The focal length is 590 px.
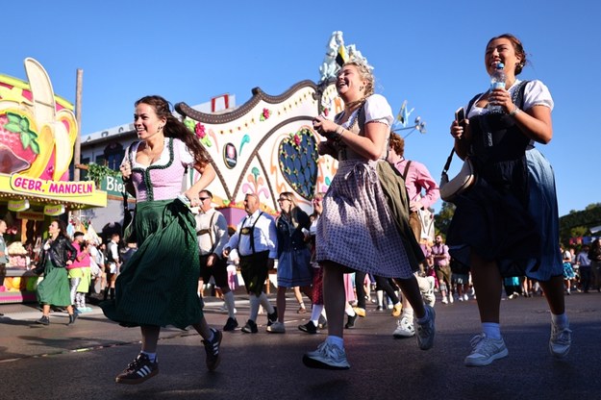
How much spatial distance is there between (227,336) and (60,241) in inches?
179

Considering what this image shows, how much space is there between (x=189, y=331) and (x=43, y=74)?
43.6 ft

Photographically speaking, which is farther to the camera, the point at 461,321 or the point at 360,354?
the point at 461,321

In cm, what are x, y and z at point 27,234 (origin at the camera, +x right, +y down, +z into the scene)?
(-856, 107, 1836)

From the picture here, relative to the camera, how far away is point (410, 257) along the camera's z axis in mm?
3625

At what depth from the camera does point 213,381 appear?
342 cm

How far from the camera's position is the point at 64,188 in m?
16.5

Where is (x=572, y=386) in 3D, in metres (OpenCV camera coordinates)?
(1.32, 0.90, 2.84)

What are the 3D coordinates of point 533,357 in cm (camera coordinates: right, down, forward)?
(154, 104, 387)

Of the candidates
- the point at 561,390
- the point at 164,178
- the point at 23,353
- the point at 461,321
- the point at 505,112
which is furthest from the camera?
the point at 461,321

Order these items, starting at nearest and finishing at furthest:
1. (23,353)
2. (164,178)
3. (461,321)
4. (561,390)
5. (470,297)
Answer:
(561,390) → (164,178) → (23,353) → (461,321) → (470,297)

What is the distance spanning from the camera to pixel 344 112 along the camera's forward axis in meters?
3.92

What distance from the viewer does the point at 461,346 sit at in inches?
183

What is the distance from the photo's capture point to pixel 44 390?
131 inches

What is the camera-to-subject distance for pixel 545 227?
3445 millimetres

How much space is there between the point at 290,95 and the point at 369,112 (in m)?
25.4

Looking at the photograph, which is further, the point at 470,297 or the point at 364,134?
the point at 470,297

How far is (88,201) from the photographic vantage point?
17.0 meters

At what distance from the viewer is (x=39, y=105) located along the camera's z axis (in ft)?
57.3

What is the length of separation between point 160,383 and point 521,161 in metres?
2.49

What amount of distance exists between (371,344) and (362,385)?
2.11 meters

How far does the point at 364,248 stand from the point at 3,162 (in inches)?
612
